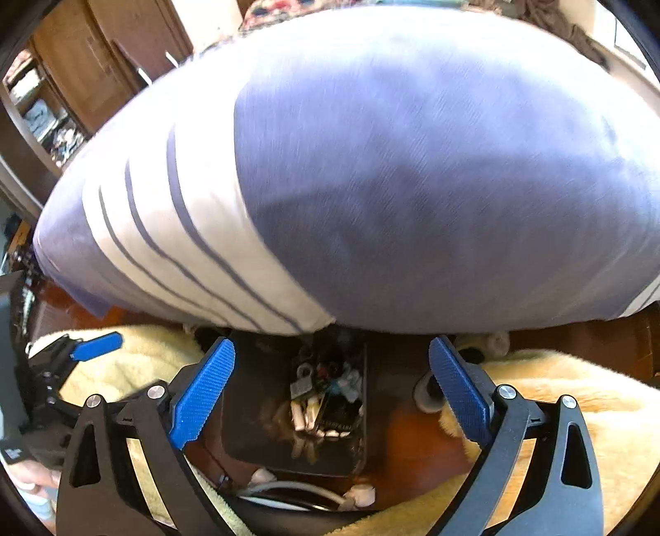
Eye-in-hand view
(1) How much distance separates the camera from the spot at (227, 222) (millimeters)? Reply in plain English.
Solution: The camera is separated from the spot at (227, 222) by 130 millimeters.
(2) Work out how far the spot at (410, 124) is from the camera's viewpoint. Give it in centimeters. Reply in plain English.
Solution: In camera coordinates, the spot at (410, 124) has a depth of 9.0 centimeters.
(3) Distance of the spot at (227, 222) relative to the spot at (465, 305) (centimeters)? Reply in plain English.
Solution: Between the spot at (465, 305) and the spot at (227, 222), the distance is 16.7 centimeters.
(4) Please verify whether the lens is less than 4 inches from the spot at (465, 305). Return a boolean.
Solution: false
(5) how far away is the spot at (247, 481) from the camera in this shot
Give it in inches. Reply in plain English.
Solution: The distance from the camera to the spot at (247, 481) is 15.9 inches.
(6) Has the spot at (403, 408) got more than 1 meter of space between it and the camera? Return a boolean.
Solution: false
